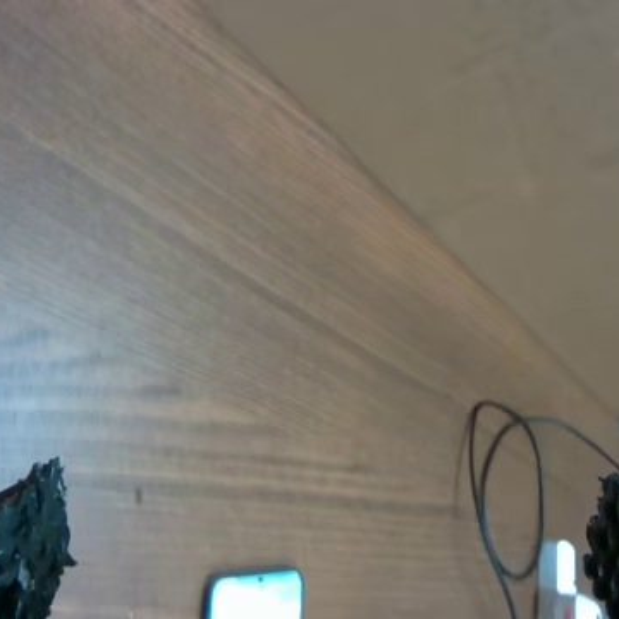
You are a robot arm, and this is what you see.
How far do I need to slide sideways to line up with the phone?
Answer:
55 mm to the left.
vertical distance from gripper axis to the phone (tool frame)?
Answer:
232 mm down.
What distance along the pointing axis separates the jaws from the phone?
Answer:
157 mm.
